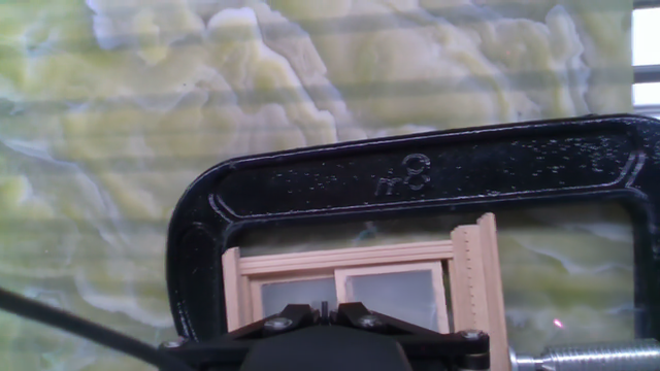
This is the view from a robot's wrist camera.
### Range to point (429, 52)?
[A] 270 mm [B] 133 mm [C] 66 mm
A

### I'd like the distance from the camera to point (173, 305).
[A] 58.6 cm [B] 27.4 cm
B

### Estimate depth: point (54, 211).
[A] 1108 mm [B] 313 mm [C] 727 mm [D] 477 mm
B

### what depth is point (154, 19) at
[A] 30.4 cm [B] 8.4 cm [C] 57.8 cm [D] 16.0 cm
A

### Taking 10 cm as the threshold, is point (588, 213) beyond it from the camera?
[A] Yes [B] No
A

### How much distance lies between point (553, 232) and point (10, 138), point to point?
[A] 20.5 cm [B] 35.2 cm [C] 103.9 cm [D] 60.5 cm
B

